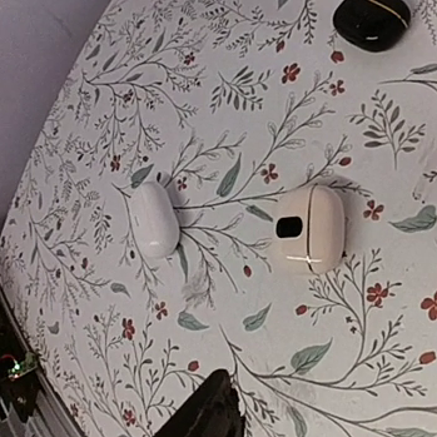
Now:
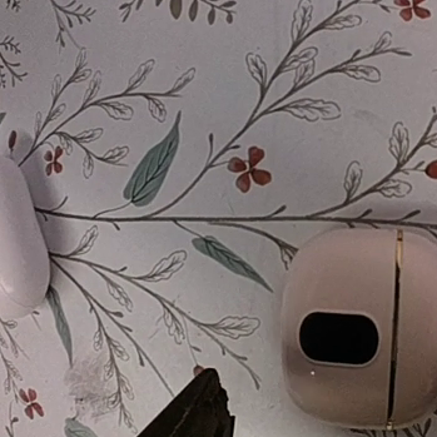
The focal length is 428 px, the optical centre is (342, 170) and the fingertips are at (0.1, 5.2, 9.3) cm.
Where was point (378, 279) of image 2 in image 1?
[303, 202]
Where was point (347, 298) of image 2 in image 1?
[292, 210]
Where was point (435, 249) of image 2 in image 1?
[331, 192]
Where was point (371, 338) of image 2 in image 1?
[300, 225]
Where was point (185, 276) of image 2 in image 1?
[242, 224]
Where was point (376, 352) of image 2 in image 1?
[302, 230]
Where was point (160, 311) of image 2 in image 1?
[231, 243]
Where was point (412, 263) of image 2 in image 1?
[316, 195]
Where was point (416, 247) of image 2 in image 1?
[320, 190]
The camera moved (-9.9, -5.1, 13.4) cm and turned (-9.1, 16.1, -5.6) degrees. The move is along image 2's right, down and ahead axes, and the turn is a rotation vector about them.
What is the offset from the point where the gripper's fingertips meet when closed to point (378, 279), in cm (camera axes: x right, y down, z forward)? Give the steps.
Same point in image 1: (303, 202)
Lens distortion: small
With the camera's turn undone = (303, 202) rotated by (9.1, -16.1, 5.6) degrees = (175, 123)
Parallax in x = 175 - 378 = -203 px
Pixels from centre = 175 - 342 = -167 px
Depth = (focal length * move right - pixels from centre * move ahead) / parallax = (428 * (-9.9) - (-167) * 13.4) / (-203) = (-4237.2 - (-2237.8)) / (-203) = -1999.4 / (-203) = 9.8 cm
Right of the camera = (x - centre x) * depth / focal length = (378 - 342) * 9.8 / 428 = 0.8 cm
Down from the camera = (y - centre y) * depth / focal length = (279 - 170) * 9.8 / 428 = 2.5 cm
From the fingertips = (right, down, depth) - fingertips = (0.8, 2.5, 9.8) - (0.1, 5.2, 9.3) = (0.7, -2.7, 0.5) cm
Between the fingers? no
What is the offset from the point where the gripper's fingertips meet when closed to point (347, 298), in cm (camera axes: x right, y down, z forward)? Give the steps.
Same point in image 1: (292, 210)
Lens distortion: small
With the camera's turn undone = (292, 210) rotated by (9.1, -16.1, 5.6) degrees = (162, 130)
Parallax in x = 162 - 347 = -185 px
Pixels from centre = 162 - 342 = -180 px
Depth = (focal length * move right - pixels from centre * move ahead) / parallax = (428 * (-9.9) - (-180) * 13.4) / (-185) = (-4237.2 - (-2412)) / (-185) = -1825.2 / (-185) = 9.9 cm
Right of the camera = (x - centre x) * depth / focal length = (347 - 342) * 9.9 / 428 = 0.1 cm
Down from the camera = (y - centre y) * depth / focal length = (298 - 170) * 9.9 / 428 = 3.0 cm
From the fingertips = (right, down, depth) - fingertips = (0.1, 3.0, 9.9) - (0.1, 5.2, 9.3) = (0.0, -2.2, 0.6) cm
Between the fingers? maybe
